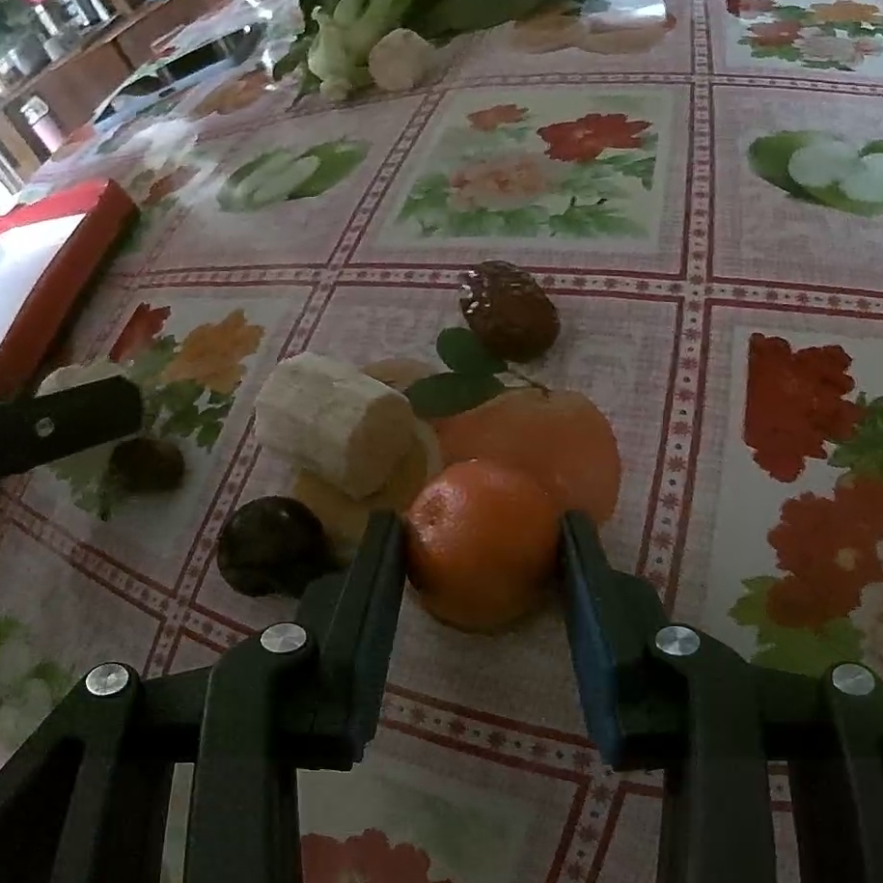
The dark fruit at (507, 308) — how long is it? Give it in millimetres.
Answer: 30 millimetres
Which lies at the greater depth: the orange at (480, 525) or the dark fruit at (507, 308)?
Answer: The dark fruit
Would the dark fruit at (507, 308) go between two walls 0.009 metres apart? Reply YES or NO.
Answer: NO
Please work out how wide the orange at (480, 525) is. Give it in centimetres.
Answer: 2.9 centimetres
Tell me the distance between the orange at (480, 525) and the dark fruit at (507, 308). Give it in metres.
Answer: 0.064 metres
